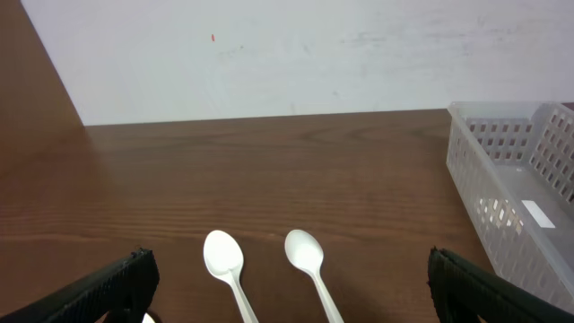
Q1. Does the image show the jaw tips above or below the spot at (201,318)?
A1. Above

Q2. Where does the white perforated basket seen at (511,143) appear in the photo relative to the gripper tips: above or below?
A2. Above

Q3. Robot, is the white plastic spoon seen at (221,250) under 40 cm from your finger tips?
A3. Yes

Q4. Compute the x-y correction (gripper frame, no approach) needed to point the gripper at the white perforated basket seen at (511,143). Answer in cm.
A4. Right by 29.2 cm and down by 7.2 cm

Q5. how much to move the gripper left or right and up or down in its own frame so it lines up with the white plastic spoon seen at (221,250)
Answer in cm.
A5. Left by 7.0 cm and down by 14.4 cm

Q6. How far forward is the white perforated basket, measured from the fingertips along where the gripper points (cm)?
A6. 28.1 cm

